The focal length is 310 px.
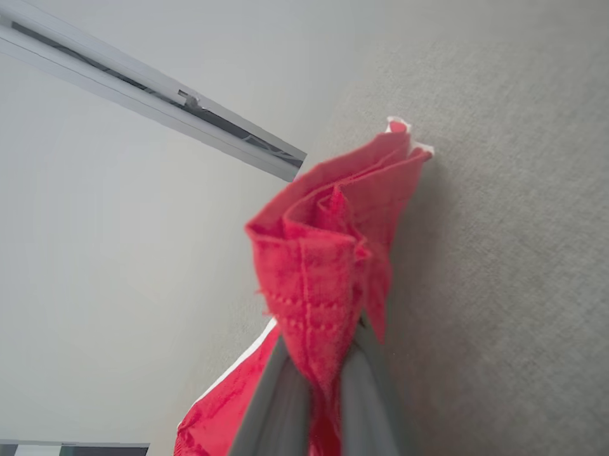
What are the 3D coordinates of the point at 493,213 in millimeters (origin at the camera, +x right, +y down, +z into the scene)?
(80, -6, 128)

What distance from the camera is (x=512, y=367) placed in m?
0.104

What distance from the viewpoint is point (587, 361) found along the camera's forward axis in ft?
0.286

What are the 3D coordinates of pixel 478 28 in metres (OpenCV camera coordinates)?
(0.105, -0.120, 0.179)

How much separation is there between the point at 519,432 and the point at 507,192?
0.089m

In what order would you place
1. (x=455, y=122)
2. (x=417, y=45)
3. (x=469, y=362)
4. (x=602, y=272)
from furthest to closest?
(x=417, y=45)
(x=455, y=122)
(x=469, y=362)
(x=602, y=272)

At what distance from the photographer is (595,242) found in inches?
3.73

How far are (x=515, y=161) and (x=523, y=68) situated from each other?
0.051m

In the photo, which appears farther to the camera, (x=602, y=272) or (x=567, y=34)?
(x=567, y=34)

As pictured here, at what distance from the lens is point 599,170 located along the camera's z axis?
0.100 meters

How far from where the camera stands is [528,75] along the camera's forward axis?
5.39 inches

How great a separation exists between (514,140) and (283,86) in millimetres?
504

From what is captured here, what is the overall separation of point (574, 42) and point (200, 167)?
0.564m

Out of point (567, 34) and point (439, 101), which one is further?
point (439, 101)

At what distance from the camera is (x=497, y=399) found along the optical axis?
10.5cm

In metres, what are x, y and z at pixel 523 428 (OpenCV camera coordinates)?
(0.071, 0.065, 0.096)

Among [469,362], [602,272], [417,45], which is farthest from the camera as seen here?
[417,45]

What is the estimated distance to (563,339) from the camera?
0.094 meters

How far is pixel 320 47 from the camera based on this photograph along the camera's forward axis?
1.785 feet

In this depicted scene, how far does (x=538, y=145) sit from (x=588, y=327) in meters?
0.073

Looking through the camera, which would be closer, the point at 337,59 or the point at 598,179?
the point at 598,179

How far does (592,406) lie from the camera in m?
0.083

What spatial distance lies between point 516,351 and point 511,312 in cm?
1.4
